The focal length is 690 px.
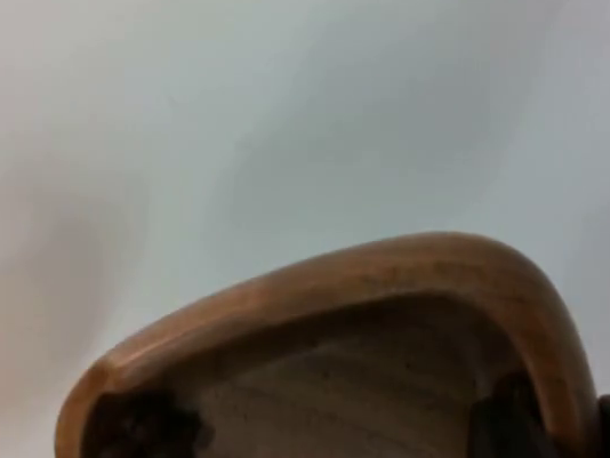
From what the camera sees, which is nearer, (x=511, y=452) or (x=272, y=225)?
(x=511, y=452)

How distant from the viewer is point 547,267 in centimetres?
30.9

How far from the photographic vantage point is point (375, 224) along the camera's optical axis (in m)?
0.32

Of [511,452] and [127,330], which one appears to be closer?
[511,452]

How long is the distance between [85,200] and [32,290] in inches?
1.91

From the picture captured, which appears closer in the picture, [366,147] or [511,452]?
[511,452]

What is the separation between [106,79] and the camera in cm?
33.5

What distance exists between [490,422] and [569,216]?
0.737ft

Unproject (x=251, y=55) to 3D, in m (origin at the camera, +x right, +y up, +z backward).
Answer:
(-0.025, 0.082, -0.332)

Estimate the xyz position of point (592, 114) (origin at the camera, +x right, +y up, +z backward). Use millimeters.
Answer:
(127, 50, -318)

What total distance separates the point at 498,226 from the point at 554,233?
0.94 inches

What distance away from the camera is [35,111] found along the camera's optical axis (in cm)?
33.5

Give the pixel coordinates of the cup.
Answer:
[380, 287]

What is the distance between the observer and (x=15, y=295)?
32.3 centimetres

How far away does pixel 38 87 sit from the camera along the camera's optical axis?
0.34 metres

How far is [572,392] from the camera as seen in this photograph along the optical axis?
107 millimetres

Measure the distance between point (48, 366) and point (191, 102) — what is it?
13.9cm

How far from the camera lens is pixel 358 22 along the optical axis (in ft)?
1.08
